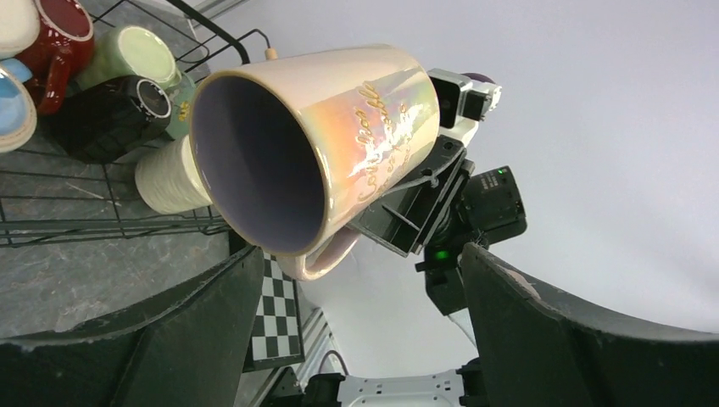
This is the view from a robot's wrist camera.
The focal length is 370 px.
If a radar at the camera scanned the scene, which of the pale green mug at (133, 52) or the cream mug at (315, 123) would give the longer echo delay? the pale green mug
Of the black mug at (113, 118) or the cream mug at (315, 123), which would a right-moving sweep hit last? the cream mug
Which border of the frame, left or right, lies nearest the dish rack at (70, 201)? left
Suppose the dish rack at (70, 201) gets bumped rightward in the photo. Does that move it toward the centre? yes
If a divider were set up midway between the dark red mug at (58, 55) and the cream mug at (315, 123), which compartment would the dark red mug at (58, 55) end up in, from the camera's view: left or right? left
Does the dark red mug at (58, 55) appear somewhere other than right of the photo's centre? yes
